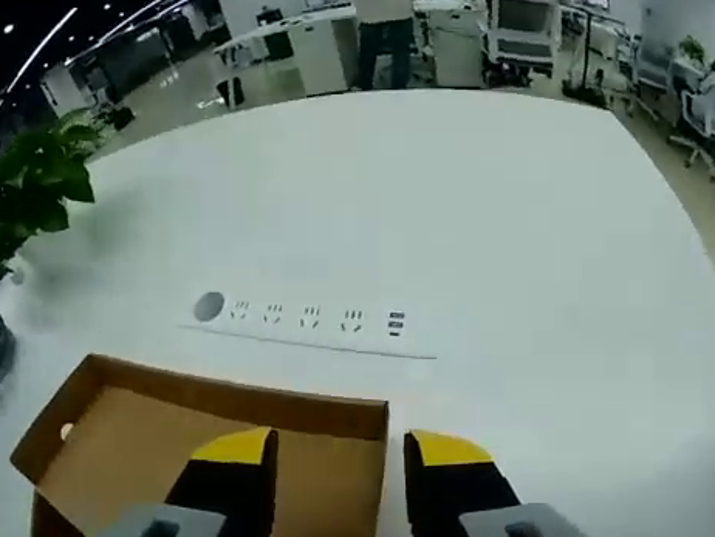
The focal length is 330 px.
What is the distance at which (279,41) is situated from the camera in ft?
11.151

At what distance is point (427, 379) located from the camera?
0.270 m

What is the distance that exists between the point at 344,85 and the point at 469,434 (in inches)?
113.87

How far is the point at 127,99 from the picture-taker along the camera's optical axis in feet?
14.480

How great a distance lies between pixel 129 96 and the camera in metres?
4.427

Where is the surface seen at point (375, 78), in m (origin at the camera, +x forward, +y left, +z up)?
(2.342, -0.172, 1.559)

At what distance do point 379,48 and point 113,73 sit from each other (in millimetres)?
5434

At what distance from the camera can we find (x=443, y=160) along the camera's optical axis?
0.471 metres

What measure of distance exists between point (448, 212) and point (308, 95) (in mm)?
2805

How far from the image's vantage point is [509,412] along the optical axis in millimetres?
237

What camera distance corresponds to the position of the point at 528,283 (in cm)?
31.3

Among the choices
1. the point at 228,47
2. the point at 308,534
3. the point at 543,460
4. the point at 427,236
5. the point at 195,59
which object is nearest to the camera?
the point at 308,534

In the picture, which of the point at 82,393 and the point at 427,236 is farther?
the point at 427,236

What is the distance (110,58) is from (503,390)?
23.118 ft

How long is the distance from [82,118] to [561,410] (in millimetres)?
822

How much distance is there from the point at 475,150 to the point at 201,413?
1.676 ft

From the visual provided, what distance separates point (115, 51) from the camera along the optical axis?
12.146 ft

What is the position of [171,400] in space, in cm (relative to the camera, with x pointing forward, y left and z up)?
(23.2, 16.0, -11.3)

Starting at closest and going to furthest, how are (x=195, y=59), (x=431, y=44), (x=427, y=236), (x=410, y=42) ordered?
(x=427, y=236) < (x=410, y=42) < (x=431, y=44) < (x=195, y=59)

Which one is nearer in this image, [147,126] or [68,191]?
[68,191]

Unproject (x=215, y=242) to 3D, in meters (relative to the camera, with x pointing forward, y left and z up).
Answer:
(0.433, 0.200, 0.039)

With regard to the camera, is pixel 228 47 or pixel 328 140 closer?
pixel 328 140

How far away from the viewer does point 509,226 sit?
367 millimetres
